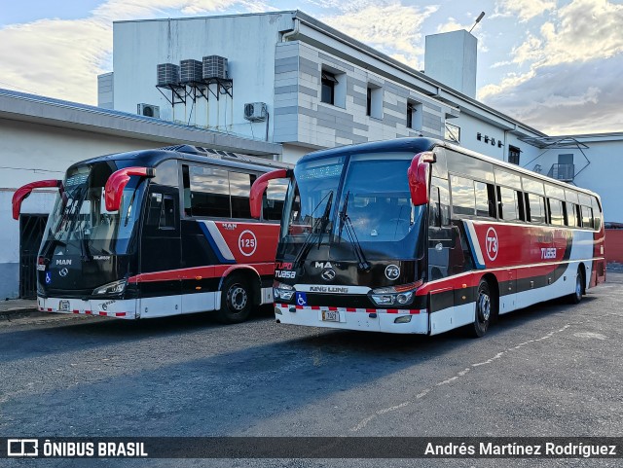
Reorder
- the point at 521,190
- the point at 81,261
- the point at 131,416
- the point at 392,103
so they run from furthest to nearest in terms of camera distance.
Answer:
the point at 392,103 > the point at 521,190 > the point at 81,261 > the point at 131,416

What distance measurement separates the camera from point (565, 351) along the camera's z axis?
349 inches

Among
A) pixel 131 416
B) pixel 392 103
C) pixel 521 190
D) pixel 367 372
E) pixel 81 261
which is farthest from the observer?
pixel 392 103

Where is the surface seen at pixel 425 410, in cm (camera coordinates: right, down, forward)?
(113, 175, 579)

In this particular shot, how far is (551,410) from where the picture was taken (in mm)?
5887

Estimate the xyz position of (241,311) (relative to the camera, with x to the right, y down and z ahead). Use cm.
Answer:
(-140, 156, 1173)

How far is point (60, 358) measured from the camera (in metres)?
8.12

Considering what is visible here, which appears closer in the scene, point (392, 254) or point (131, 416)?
point (131, 416)

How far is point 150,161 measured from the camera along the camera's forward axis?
998 centimetres

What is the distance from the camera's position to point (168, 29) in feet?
79.2

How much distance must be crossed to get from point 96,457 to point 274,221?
335 inches

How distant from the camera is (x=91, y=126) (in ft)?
49.5

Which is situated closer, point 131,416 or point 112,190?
point 131,416

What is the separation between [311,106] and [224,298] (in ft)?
38.3

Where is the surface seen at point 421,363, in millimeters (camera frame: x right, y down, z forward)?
(1495, 1751, 7895)

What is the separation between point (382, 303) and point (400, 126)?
19619mm

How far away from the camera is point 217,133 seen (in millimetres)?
18516

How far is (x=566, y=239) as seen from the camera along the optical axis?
14.9 m

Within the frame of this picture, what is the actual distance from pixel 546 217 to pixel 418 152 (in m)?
6.68

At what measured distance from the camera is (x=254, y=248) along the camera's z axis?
12086 mm

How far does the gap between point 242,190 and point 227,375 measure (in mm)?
5647

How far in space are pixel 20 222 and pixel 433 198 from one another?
9.92 meters

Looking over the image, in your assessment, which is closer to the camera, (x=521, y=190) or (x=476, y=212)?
(x=476, y=212)
